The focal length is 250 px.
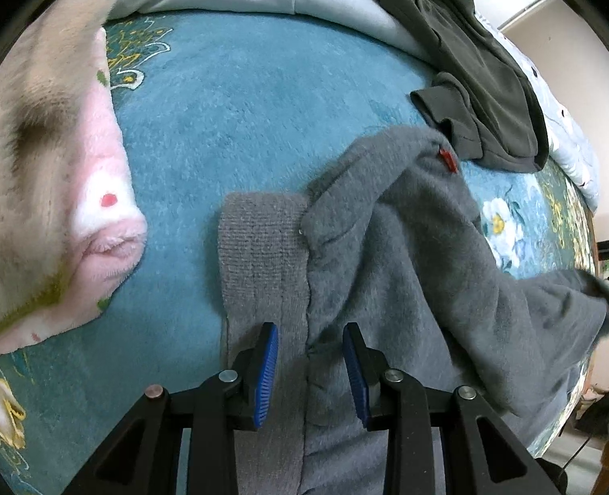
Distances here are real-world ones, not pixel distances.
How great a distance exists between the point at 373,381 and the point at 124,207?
0.697ft

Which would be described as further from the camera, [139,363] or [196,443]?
[139,363]

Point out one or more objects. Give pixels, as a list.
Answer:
- grey fleece (390,251)

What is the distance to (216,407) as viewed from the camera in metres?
0.06

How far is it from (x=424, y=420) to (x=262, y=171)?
0.26 meters

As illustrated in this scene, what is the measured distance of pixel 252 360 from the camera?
8.6cm

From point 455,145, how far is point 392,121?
0.13 meters

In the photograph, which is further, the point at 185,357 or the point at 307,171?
the point at 307,171

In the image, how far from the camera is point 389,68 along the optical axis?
379mm

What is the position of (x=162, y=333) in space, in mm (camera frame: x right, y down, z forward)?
(-137, 79, 198)

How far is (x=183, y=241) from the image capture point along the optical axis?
8.72 inches

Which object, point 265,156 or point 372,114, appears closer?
point 265,156

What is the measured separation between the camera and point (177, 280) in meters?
0.21

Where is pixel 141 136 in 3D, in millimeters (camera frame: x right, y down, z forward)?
(-193, -137, 227)

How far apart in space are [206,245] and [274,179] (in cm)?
10.1

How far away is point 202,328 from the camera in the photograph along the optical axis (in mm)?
210

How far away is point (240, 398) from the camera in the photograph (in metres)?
0.07

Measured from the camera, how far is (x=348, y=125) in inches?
12.11
